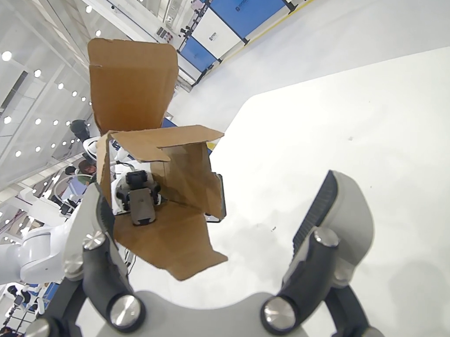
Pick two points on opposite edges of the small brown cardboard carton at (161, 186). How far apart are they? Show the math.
Real span ≈ 18.3 cm
Endpoints: (151, 43), (168, 271)
Span in the image = sqrt((168 - 151)^2 + (271 - 43)^2) = 229 px
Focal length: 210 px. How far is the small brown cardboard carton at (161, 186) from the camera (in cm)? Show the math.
Depth = focal length * real span / span in the image = 210 * 18.3 / 229 = 16.8 cm
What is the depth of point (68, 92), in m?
5.717
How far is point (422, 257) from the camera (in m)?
0.204
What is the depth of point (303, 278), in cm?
6.2
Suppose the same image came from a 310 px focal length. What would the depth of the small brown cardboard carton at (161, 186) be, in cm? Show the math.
Depth = focal length * real span / span in the image = 310 * 18.3 / 229 = 24.8 cm
